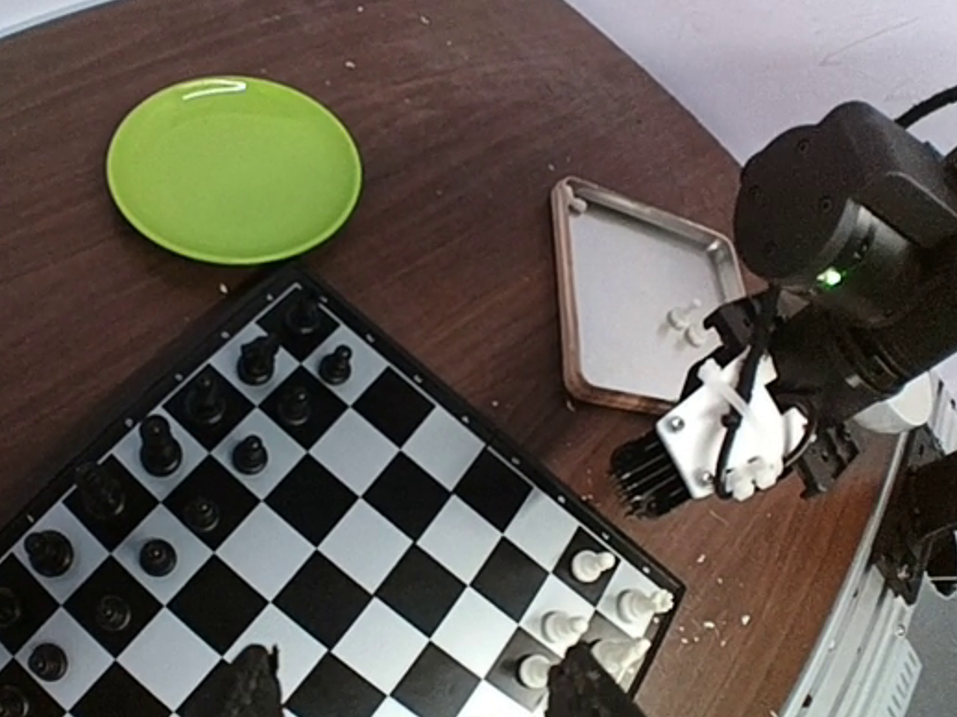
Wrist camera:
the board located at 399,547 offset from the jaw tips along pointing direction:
14.8 cm
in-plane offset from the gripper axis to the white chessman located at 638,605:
Right 11.4 cm / down 14.7 cm
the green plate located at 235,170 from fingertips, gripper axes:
Left 10.9 cm / up 4.2 cm / forward 30.1 cm
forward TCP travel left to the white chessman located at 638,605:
14.7 cm
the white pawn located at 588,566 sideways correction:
Right 8.6 cm
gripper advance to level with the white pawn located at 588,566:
15.8 cm
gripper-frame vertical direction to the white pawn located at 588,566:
Down
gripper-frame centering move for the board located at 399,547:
Left 0.7 cm / down 10.4 cm
